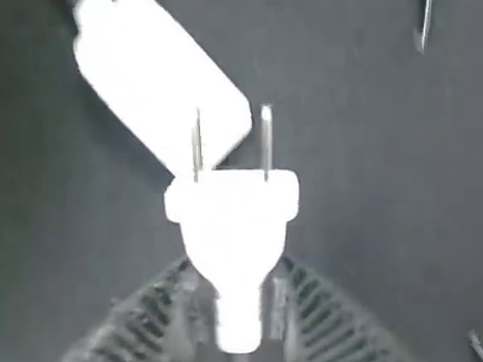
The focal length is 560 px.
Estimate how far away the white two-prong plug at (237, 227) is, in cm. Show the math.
Actual size ~ 2.5 cm
Edges: (185, 248), (298, 204)
Size in pixels = sqrt((298 - 185)**2 + (248 - 204)**2) = 121 px
Distance from the camera = focal length * actual size / size in pixels = 560 * 2.5 / 121 = 11.6 cm
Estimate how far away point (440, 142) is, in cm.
21.0
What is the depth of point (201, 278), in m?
0.118
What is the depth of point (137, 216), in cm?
18.9
